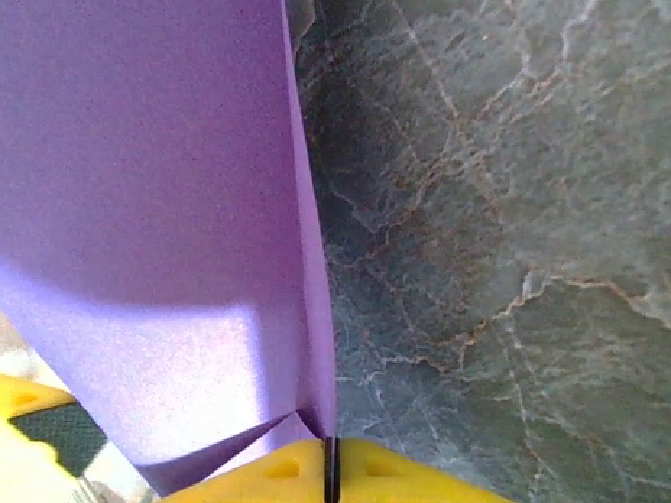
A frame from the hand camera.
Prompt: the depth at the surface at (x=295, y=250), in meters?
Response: ~0.107 m

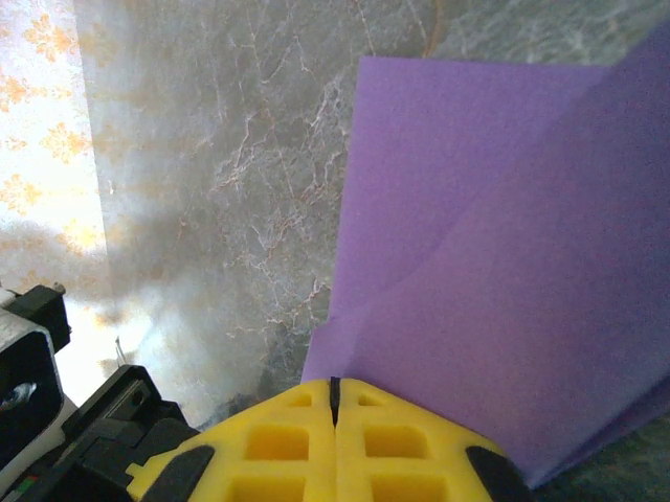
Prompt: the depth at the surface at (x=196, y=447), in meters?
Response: ~0.064 m

